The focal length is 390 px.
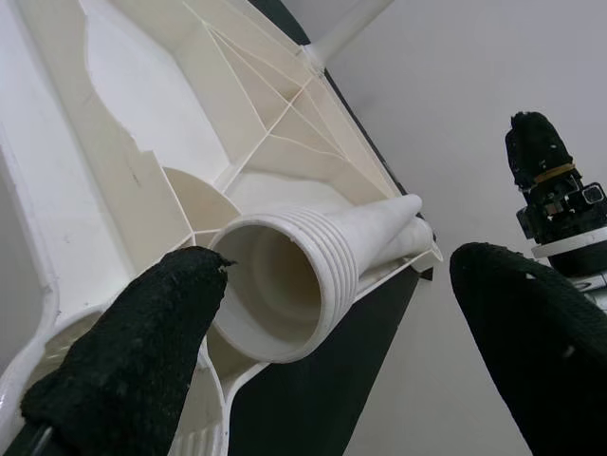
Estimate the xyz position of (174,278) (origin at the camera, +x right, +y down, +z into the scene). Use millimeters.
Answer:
(-26, 10, 77)

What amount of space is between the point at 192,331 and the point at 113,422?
0.086 ft

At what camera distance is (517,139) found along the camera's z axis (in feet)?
1.125

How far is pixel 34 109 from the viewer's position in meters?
0.171

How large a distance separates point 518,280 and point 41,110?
0.656ft

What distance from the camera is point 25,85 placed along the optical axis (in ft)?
0.569

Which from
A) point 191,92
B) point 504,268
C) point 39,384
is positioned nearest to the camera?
point 39,384

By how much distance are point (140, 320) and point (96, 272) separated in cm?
10.9

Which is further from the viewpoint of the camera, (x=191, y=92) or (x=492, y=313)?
(x=191, y=92)

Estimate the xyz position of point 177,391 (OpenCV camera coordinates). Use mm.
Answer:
(-25, 31, 74)

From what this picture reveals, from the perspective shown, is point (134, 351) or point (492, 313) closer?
point (134, 351)

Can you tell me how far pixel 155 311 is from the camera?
0.218 ft

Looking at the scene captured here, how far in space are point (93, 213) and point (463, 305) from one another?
154 millimetres

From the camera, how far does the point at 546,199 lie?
0.331 meters

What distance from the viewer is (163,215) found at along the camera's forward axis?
153 mm

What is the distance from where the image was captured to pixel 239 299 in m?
0.153

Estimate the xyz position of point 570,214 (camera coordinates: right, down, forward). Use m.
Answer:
(0.220, -0.012, 0.320)

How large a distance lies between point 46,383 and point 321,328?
9.3 centimetres

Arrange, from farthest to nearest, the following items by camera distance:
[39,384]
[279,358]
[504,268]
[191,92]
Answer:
[191,92] > [279,358] > [504,268] > [39,384]

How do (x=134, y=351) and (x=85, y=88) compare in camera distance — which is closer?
(x=134, y=351)

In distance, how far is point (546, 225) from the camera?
1.093 ft

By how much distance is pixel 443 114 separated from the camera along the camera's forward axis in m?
0.815

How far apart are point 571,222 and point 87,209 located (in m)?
0.352
